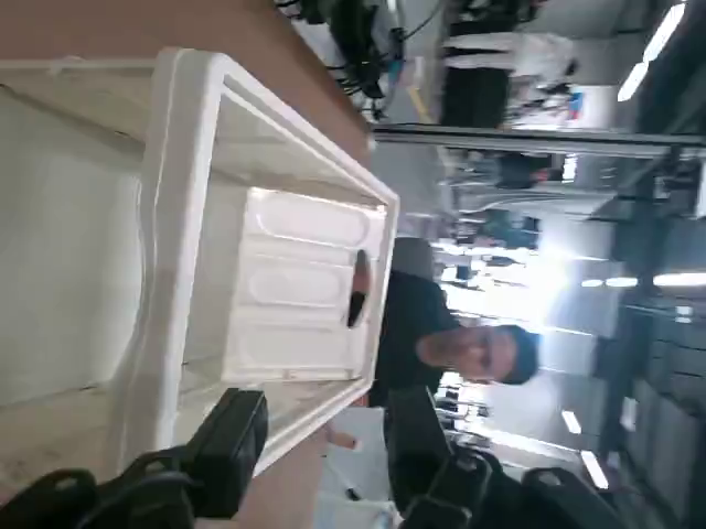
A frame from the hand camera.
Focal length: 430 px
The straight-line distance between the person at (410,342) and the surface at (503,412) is 571.1 cm.
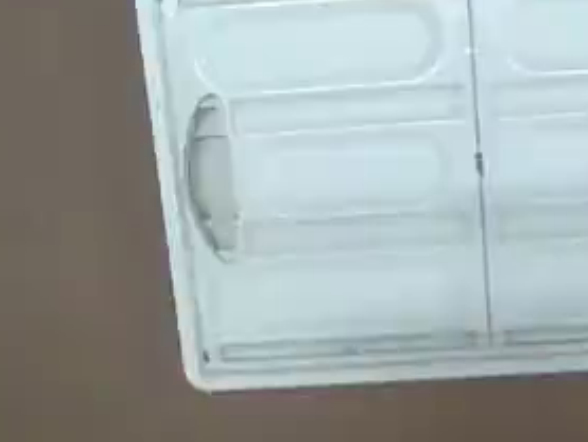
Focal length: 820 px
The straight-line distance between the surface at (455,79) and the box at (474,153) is 4.9 cm.
